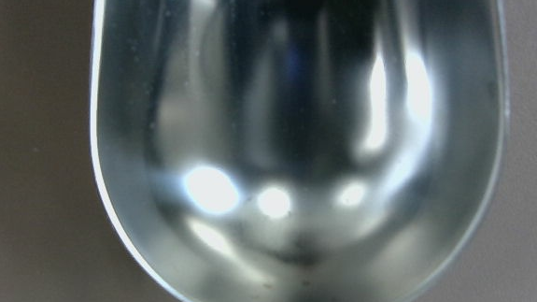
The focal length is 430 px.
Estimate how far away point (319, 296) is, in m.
0.117
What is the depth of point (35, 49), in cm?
13.3
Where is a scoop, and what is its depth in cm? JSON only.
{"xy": [299, 115], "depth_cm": 12.6}
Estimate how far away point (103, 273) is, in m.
0.162
